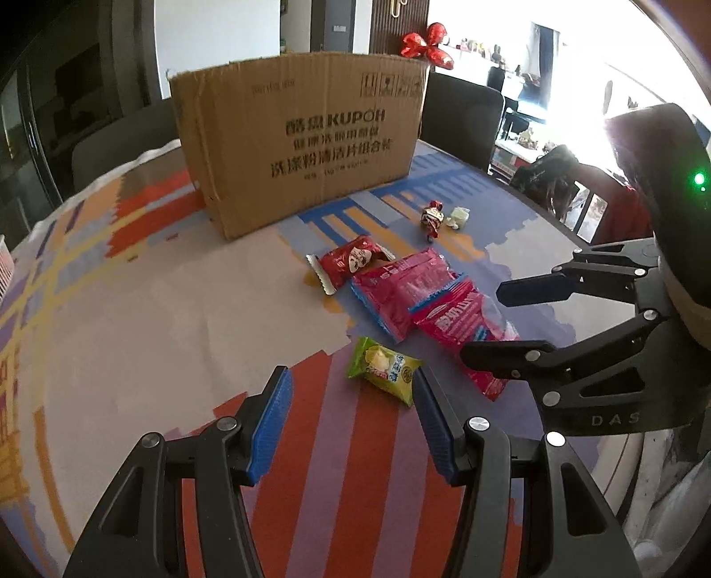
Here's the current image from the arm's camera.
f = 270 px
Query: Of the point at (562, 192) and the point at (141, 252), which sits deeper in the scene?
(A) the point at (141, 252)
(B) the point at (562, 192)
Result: B
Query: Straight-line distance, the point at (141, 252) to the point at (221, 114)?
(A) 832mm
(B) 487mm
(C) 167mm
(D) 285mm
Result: C
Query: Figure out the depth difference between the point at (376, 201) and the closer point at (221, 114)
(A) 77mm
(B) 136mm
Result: B
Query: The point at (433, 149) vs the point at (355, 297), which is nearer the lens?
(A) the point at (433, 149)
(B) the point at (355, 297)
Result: B
